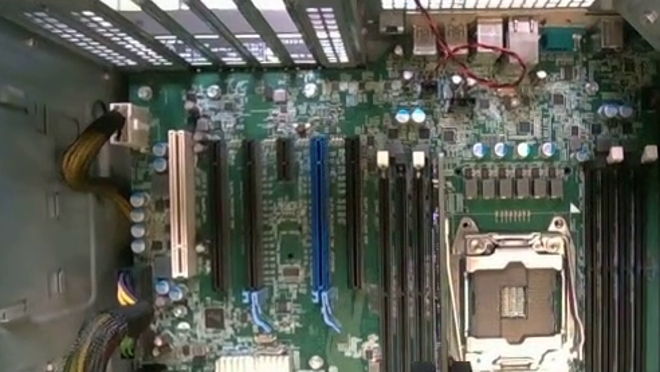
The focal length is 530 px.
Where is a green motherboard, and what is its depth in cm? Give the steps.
Location: (338, 188)
Endpoints: (135, 251), (656, 242)
Size in pixels = √((656 − 135)² + (251 − 242)²) = 521 px
Actual size ≈ 31.3 cm
Depth = focal length × actual size / size in pixels = 530 × 31.3 / 521 = 31.8 cm
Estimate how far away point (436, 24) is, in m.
0.300
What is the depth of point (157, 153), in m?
0.311
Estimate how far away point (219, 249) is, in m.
0.311
